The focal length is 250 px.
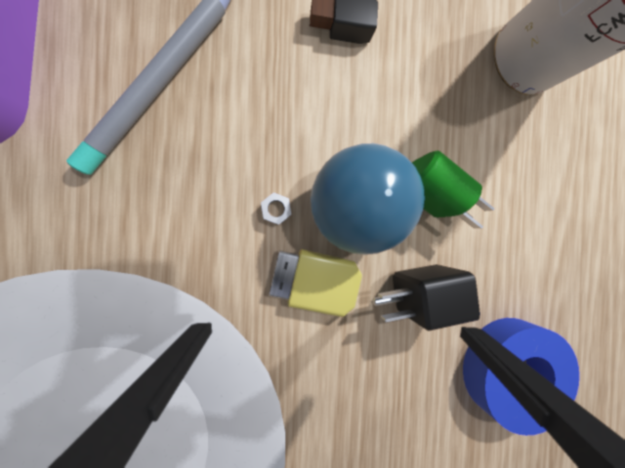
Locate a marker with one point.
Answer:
(146, 86)

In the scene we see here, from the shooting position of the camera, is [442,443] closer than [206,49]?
No

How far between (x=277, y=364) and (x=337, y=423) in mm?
56

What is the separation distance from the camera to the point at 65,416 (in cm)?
13.6

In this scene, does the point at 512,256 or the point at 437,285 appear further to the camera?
the point at 512,256

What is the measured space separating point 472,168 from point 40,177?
259 mm

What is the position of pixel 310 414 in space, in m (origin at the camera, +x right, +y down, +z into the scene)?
(-0.002, 0.114, 0.159)

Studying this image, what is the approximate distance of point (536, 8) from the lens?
0.141 m

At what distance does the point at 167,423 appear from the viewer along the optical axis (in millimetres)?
143

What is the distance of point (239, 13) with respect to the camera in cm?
14.9

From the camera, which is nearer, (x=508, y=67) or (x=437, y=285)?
(x=437, y=285)

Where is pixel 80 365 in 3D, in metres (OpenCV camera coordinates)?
(-0.126, 0.071, 0.137)

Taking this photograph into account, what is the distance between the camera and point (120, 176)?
0.142 metres

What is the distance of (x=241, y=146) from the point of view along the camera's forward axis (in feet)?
0.494

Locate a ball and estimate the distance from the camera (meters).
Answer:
(367, 199), 0.104 meters

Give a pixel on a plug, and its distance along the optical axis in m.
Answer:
[316,282], 0.147 m

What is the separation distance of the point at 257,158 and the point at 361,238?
83mm

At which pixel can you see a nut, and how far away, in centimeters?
(271, 199), 14.5 centimeters

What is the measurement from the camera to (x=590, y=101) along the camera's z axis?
0.184 meters

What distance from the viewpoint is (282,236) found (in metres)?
0.155

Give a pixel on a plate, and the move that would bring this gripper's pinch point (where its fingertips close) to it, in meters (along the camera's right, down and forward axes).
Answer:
(104, 350), offset (-0.123, 0.028, 0.044)

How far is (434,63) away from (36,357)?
28.9 cm

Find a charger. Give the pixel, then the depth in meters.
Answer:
(433, 296), 0.130 meters
